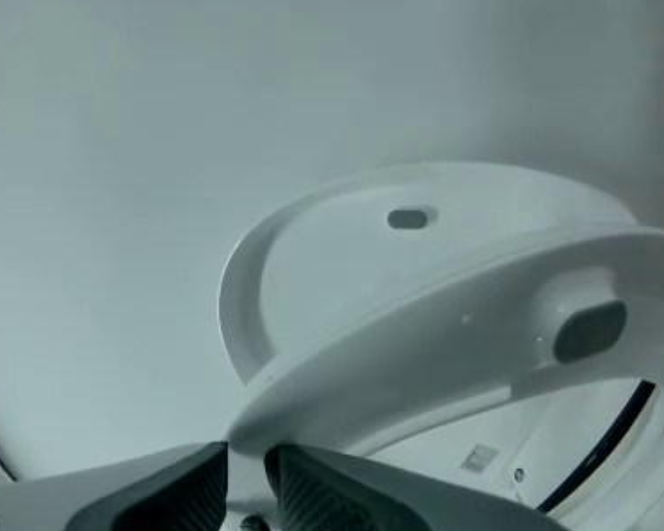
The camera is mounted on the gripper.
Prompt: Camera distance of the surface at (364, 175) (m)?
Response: About 0.294 m

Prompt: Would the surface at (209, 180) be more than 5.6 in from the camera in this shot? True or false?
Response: True

